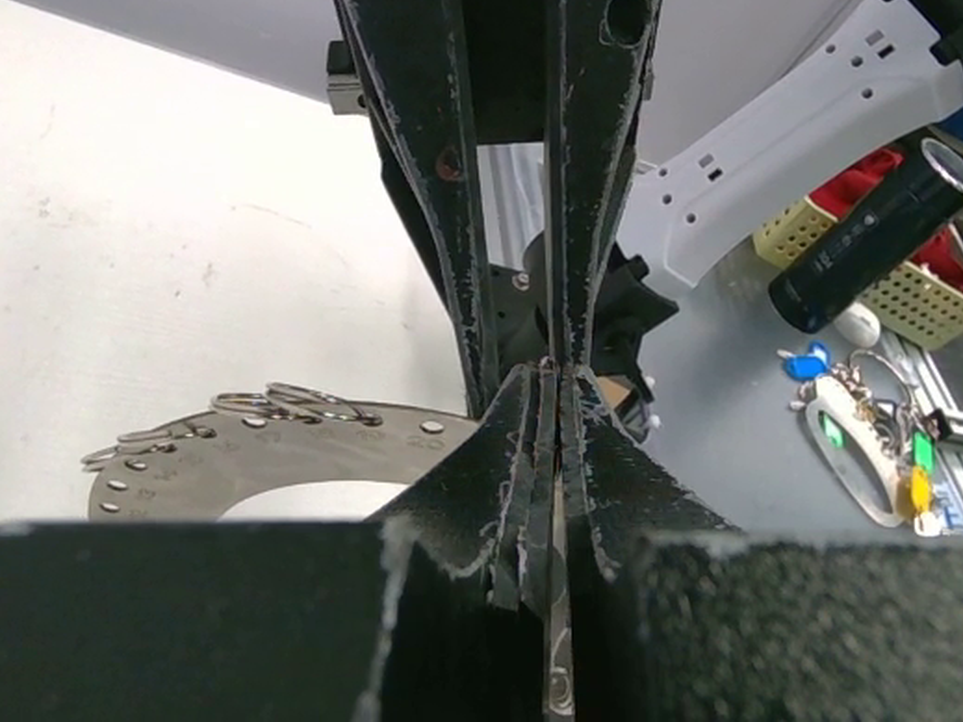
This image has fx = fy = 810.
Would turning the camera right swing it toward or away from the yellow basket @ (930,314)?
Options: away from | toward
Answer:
toward
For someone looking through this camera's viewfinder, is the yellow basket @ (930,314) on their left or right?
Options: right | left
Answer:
right
